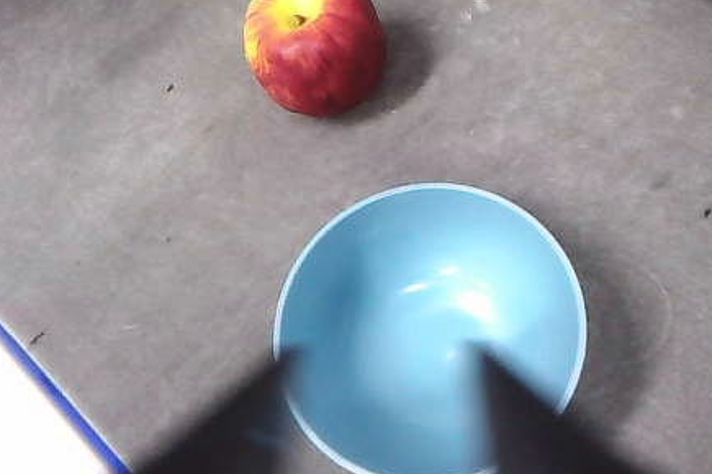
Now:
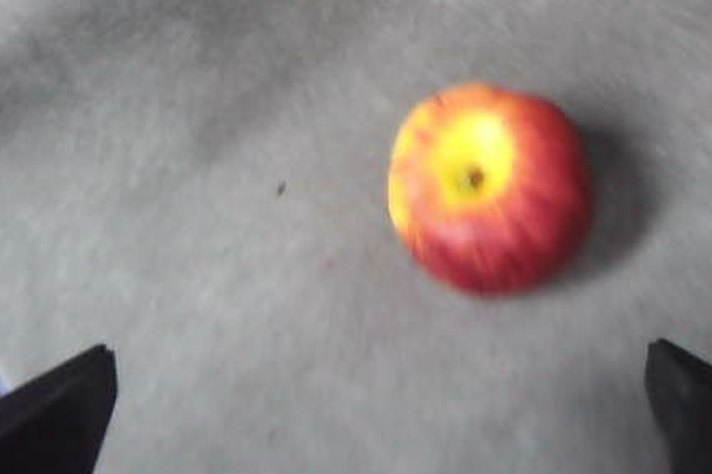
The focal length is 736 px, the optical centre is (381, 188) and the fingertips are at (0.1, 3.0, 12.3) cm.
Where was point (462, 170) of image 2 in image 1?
[291, 16]
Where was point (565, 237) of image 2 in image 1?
[361, 48]
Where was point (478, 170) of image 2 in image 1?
[302, 17]
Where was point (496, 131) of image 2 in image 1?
out of view
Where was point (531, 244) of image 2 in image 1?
[337, 47]
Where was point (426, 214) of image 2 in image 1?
[267, 38]
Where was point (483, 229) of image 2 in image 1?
[305, 40]
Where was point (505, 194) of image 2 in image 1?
[318, 18]
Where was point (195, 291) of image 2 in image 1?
[104, 162]
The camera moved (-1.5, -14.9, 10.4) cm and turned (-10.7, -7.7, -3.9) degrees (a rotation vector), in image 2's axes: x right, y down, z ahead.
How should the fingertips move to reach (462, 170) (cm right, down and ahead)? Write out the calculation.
Same point in image 1: (291, 16)
Lens distortion: small
With the camera's turn undone = (291, 16) rotated by (10.7, 7.7, 3.9) degrees = (405, -139)
Disparity in y = -139 - 170 = -309 px
Pixels from centre = -139 - 188 = -327 px
Depth = (focal length * move down - pixels from centre * move ahead) / disparity = (736 * (-14.9) - (-327) * 10.4) / (-309) = (-10966.4 - (-3400.8)) / (-309) = -7565.6 / (-309) = 24.5 cm
Right of the camera = (x - centre x) * depth / focal length = (462 - 381) * 24.5 / 736 = 2.7 cm
Down from the camera = (y - centre y) * depth / focal length = (170 - 188) * 24.5 / 736 = -0.6 cm
From the fingertips = (right, down, depth) - fingertips = (2.7, -0.6, 24.5) - (0.1, 3.0, 12.3) = (2.6, -3.6, 12.2) cm
Would closing now pinch that exact spot? no
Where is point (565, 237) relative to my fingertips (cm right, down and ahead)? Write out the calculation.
Same point in image 1: (361, 48)
Lens distortion: small
With the camera's turn undone = (361, 48) rotated by (10.7, 7.7, 3.9) degrees = (477, -101)
Disparity in y = -101 - 237 = -338 px
Pixels from centre = -101 - 188 = -289 px
Depth = (focal length * move down - pixels from centre * move ahead) / disparity = (736 * (-14.9) - (-289) * 10.4) / (-338) = (-10966.4 - (-3005.6)) / (-338) = -7960.8 / (-338) = 23.6 cm
Right of the camera = (x - centre x) * depth / focal length = (565 - 381) * 23.6 / 736 = 5.9 cm
Down from the camera = (y - centre y) * depth / focal length = (237 - 188) * 23.6 / 736 = 1.6 cm
From the fingertips = (right, down, depth) - fingertips = (5.9, 1.6, 23.6) - (0.1, 3.0, 12.3) = (5.8, -1.4, 11.3) cm
Would closing now pinch that exact spot? no
